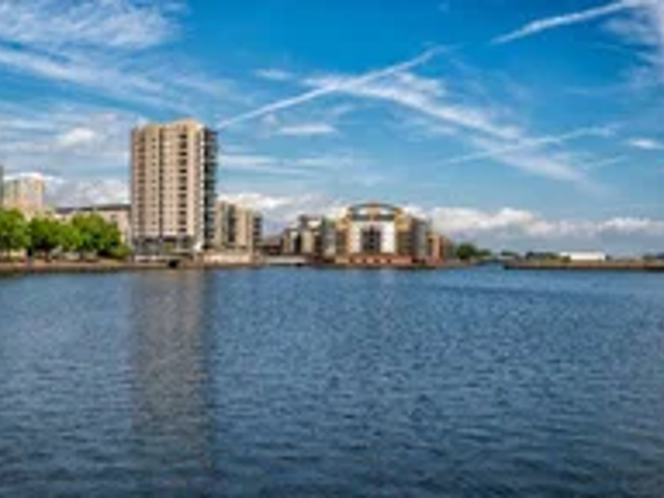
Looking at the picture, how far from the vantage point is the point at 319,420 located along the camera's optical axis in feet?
104

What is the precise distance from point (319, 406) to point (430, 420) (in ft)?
12.2

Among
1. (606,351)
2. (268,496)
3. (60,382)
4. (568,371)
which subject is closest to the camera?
(268,496)

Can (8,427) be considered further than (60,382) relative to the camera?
No

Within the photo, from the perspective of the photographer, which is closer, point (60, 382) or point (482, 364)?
point (60, 382)

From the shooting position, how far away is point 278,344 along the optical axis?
5623 centimetres

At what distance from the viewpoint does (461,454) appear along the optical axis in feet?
88.9

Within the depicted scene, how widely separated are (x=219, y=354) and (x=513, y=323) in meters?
31.4

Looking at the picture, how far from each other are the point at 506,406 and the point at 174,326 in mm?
34985

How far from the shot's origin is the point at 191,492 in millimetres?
22588

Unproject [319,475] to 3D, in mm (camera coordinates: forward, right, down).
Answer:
(24504, -272, 4754)

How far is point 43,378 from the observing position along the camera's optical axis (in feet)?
127

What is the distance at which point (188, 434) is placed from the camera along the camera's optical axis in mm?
28703

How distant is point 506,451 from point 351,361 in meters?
20.7

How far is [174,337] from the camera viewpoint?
58.8 metres

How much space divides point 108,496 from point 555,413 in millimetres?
15818

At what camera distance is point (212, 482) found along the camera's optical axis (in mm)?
23516

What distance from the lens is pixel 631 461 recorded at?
26.8 metres

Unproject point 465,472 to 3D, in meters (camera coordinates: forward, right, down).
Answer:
(25.18, 2.82, 4.77)

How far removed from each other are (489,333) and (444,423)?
35.2 m

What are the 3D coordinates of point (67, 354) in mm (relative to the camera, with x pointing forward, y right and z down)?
(47230, -10873, 4326)

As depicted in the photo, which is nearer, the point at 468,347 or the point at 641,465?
the point at 641,465

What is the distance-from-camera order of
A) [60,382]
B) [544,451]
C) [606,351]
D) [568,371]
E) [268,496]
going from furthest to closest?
[606,351] > [568,371] > [60,382] > [544,451] > [268,496]
